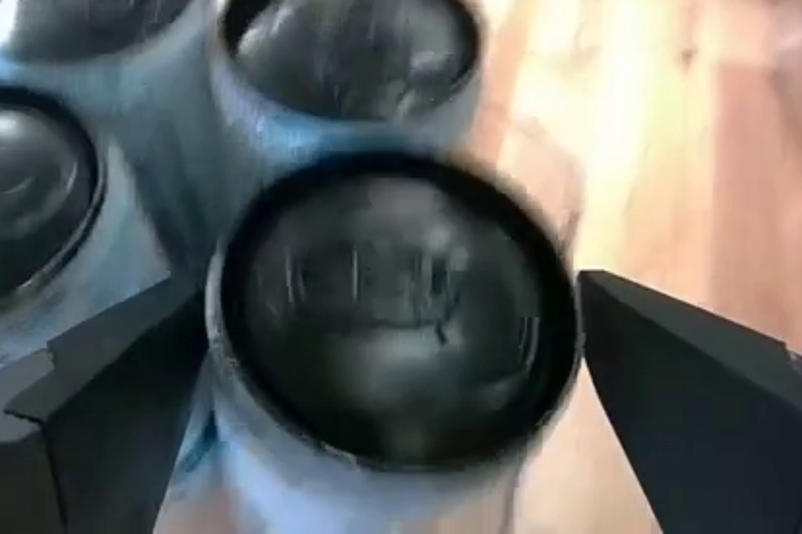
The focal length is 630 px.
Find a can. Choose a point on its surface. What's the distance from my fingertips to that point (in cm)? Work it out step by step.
Where the fingertips would meet: at (403, 300), depth ≈ 11.0 cm
Can: at (394, 318), depth ≈ 9.1 cm
Ahead = object depth − fingertip depth = 9.1 − 11.0 = -1.9 cm
Right of the fingertips ≈ -0.3 cm
Down from the fingertips ≈ 0.0 cm
Straight-line distance = √(ahead² + right² + down²) = √((-1.9)² + (-0.3)² + 0.0²) = 1.9 cm
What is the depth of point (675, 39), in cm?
35.8
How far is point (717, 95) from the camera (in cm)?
33.3
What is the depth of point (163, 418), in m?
0.085
